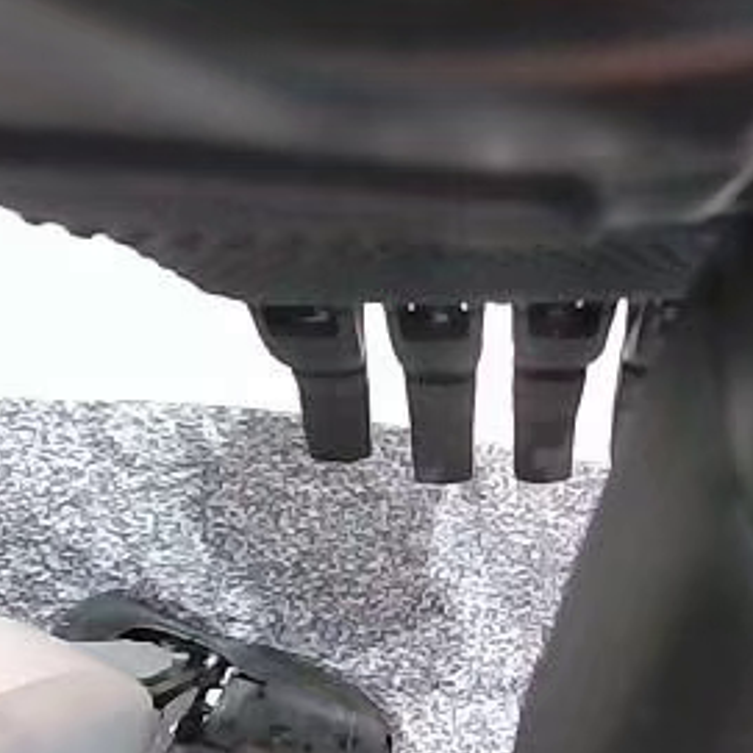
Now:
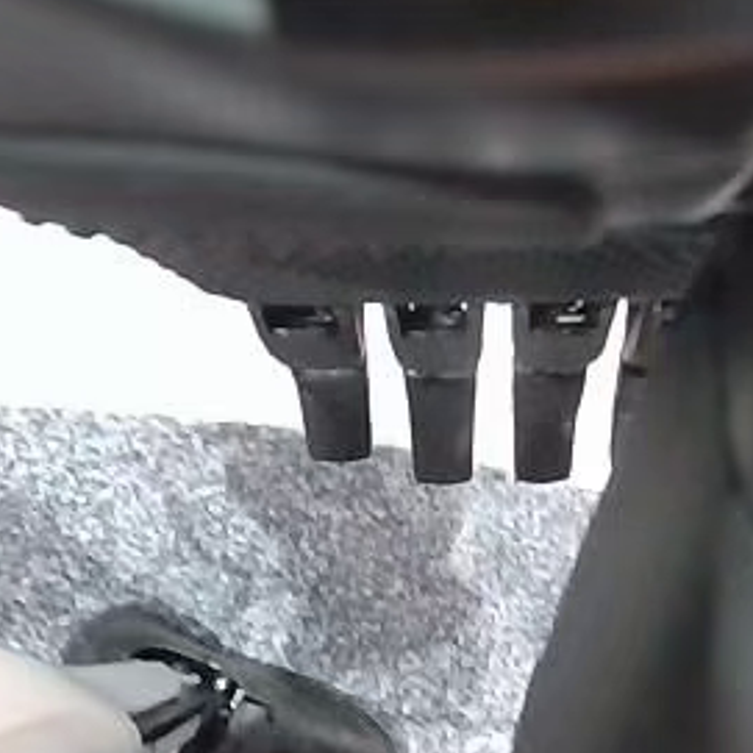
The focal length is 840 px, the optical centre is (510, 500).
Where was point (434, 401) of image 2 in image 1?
on the gripper
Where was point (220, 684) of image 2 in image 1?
[211, 661]
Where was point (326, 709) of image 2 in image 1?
[317, 684]
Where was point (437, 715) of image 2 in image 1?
[428, 685]
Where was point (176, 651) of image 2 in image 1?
[163, 631]
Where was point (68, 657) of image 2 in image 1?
[60, 636]
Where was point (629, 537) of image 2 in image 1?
on the gripper
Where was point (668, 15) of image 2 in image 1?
on the gripper
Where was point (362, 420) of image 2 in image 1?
on the gripper
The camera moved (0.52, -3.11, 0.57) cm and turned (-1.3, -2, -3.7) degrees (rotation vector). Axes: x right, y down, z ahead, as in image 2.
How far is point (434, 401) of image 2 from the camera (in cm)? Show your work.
Match in image 1: it moves with the camera, so can't triangulate
Depth by eye ≈ 17.2 cm
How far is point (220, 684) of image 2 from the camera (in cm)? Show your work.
Match in image 1: (211, 661)
Lens distortion: small
Without the rotation = (211, 661) rotated by (1.3, 2, 3.7) degrees = (236, 621)
Disparity in y = 621 - 684 = -63 px
Pixels from centre = 621 - 500 = 121 px
Depth = (focal length × move down - pixels from centre × move ahead) / disparity = (840 × (-3.11) - 121 × 0.57) / (-63) = (-2612.4 - 68.97) / (-63) = -2681.37 / (-63) = 42.6 cm
